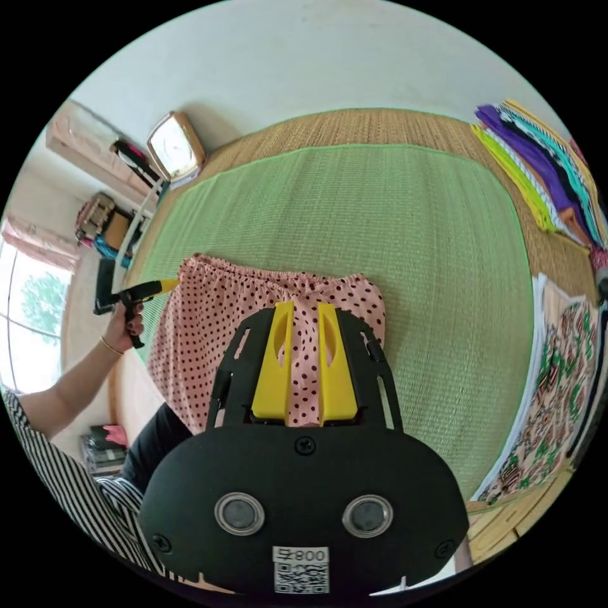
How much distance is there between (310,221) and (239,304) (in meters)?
0.243

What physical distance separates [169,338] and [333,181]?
630 millimetres

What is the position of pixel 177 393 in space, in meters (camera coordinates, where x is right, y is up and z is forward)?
(-0.357, -0.234, 0.376)

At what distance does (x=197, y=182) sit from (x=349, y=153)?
31.58 inches

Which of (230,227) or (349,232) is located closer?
(349,232)

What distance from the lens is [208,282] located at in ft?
1.423

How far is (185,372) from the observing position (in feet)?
1.256

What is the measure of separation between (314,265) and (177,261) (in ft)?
1.867

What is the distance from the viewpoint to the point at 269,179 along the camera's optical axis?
0.461 m

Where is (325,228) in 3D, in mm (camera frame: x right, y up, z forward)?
(39, 168, 354)

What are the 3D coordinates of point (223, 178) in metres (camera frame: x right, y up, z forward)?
(-0.353, 0.547, 0.581)

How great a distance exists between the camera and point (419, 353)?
9.61 inches

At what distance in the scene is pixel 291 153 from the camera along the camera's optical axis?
1.501 feet

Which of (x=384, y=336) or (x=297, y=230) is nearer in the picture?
(x=384, y=336)

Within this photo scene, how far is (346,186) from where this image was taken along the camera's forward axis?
0.358 metres

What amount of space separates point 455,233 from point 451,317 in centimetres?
16.7

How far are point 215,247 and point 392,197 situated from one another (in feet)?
1.624

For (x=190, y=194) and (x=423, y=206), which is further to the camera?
(x=190, y=194)

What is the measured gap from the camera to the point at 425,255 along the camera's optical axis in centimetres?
26.8

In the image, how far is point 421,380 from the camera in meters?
0.233

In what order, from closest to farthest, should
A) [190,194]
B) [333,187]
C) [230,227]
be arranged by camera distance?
[333,187] < [230,227] < [190,194]

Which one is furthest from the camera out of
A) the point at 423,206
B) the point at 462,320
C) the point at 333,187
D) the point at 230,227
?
the point at 230,227

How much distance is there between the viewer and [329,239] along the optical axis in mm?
346
